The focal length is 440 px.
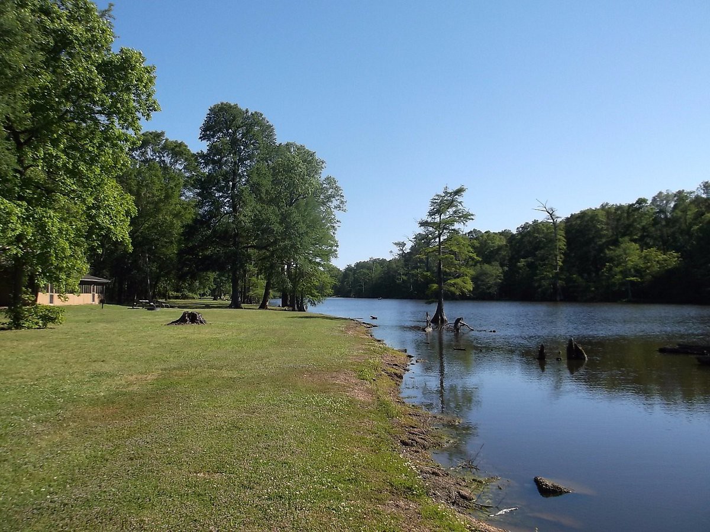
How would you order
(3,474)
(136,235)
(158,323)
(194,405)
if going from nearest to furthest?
(3,474), (194,405), (158,323), (136,235)

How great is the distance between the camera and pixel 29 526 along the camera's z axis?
5.70 m

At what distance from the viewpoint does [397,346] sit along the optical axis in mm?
32031

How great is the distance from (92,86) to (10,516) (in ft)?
67.8

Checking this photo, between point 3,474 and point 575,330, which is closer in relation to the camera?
point 3,474

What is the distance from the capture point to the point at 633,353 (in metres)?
29.0

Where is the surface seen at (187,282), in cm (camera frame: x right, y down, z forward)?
(-2654, 258, 6962)

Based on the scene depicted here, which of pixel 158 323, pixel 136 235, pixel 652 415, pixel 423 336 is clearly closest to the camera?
pixel 652 415

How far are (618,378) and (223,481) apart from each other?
68.6 feet

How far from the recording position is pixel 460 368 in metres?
23.7

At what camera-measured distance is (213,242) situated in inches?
2041

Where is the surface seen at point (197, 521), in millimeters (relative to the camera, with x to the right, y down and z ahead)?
(-2163, 3502, 6016)

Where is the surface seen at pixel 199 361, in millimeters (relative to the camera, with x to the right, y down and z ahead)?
(-6021, 3705, 17000)

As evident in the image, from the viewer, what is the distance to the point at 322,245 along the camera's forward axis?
53.7 metres

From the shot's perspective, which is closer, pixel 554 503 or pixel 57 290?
pixel 554 503

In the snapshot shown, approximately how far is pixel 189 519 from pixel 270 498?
4.03ft

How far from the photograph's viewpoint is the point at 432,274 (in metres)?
49.2

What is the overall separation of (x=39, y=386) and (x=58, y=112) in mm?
14285

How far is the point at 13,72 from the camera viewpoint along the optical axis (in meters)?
15.5

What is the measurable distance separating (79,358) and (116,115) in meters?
12.9

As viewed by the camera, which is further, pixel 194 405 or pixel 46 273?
pixel 46 273

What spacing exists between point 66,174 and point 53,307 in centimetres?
938

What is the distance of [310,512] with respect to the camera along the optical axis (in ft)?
21.3
